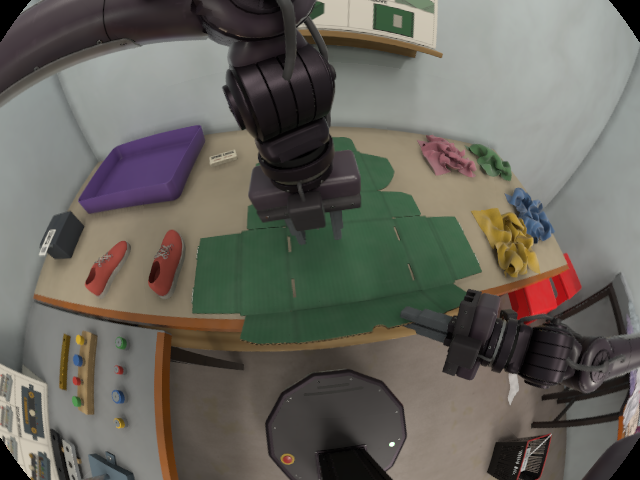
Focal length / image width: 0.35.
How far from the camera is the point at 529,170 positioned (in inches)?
33.01

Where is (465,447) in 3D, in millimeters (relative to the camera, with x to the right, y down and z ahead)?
(775, 1105, 656)

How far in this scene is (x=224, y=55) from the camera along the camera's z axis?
0.43 metres

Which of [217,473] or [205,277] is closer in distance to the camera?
[205,277]

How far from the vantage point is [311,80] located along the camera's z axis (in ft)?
0.39

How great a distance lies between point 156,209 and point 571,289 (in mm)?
1890

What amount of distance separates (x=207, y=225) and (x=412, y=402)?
1145mm

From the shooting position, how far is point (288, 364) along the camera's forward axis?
0.94 metres

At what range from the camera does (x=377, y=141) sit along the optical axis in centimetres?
63.3

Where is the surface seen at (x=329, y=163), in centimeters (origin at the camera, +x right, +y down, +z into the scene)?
(0.8, -6.6, 18.7)

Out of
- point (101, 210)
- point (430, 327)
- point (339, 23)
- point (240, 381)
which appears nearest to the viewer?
point (430, 327)

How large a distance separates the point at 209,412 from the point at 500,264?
1.26m

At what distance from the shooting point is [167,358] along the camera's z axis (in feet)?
0.95

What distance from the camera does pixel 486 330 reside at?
0.629 feet

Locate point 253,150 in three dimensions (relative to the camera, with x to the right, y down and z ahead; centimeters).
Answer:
(-18.3, -24.6, 57.3)

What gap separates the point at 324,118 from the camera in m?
0.17

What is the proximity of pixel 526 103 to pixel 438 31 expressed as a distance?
527mm

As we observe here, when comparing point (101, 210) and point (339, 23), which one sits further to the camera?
point (101, 210)

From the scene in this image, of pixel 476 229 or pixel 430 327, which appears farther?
pixel 476 229

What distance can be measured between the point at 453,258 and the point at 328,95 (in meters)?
0.41

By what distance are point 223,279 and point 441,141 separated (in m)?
0.73

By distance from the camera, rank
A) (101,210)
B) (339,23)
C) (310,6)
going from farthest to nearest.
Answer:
(101,210) → (339,23) → (310,6)

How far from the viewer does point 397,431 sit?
0.58m
